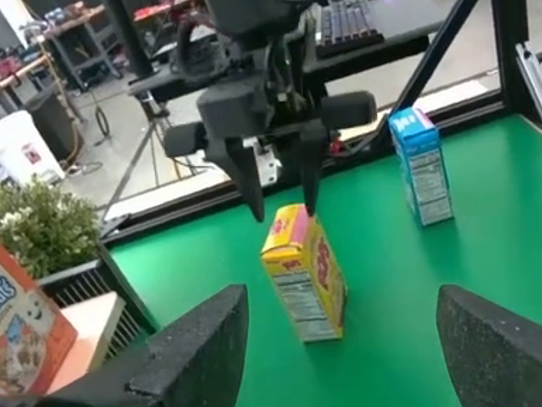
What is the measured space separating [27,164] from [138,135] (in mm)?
922

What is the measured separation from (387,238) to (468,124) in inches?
10.87

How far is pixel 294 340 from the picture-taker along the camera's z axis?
477 millimetres

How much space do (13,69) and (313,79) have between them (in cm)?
452.6

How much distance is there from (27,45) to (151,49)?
14.552 ft

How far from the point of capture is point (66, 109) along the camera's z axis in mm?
4739

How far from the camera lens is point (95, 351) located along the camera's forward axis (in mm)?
345

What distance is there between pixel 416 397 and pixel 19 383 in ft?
0.983

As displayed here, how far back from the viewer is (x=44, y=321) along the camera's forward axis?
0.341m

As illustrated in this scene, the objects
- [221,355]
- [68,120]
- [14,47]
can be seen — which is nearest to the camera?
[221,355]

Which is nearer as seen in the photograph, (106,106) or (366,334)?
(366,334)

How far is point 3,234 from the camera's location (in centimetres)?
46.9

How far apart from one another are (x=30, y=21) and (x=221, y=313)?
18.811 feet

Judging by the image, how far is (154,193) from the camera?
0.907m

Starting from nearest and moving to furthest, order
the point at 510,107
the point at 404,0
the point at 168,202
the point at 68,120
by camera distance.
the point at 510,107
the point at 168,202
the point at 404,0
the point at 68,120

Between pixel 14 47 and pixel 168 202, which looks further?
pixel 14 47

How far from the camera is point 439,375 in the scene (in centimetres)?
38.0

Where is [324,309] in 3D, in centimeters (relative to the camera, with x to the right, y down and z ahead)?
(5.2, 10.1, 43.1)

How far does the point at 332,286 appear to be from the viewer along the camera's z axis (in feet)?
1.512

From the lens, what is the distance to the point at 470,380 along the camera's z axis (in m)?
0.085

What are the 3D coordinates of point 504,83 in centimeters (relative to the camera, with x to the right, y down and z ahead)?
(35.4, -18.1, 67.3)

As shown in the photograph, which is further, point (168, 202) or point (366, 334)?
point (168, 202)

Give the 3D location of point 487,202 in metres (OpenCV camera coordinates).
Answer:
(0.266, -0.002, 0.543)
